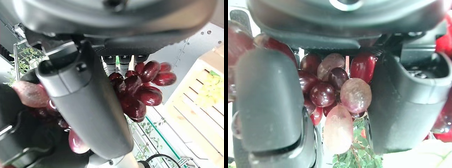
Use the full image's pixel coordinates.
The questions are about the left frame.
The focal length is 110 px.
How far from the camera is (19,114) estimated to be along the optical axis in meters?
0.078

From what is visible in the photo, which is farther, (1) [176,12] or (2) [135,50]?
(2) [135,50]

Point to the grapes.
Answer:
[140,87]

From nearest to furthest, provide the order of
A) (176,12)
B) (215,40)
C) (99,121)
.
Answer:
(176,12) < (99,121) < (215,40)

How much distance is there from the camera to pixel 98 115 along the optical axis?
6.3 cm

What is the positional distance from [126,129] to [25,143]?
2.75 inches

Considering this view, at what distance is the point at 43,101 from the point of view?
0.322ft

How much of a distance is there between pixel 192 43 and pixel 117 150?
20.52 inches

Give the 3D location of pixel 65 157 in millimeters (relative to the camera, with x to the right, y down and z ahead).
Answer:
(-43, 66, 100)

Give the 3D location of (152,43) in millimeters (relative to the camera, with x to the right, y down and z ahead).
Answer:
(25, -26, 65)

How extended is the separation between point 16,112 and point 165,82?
0.136 meters

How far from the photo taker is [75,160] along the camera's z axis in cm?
11.2

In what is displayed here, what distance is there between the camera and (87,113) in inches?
2.38

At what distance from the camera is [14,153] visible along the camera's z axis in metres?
0.067

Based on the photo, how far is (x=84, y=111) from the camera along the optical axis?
0.060 m

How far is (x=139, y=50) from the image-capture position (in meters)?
0.082

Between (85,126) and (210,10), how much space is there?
8.6cm

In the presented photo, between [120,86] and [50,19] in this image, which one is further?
[120,86]
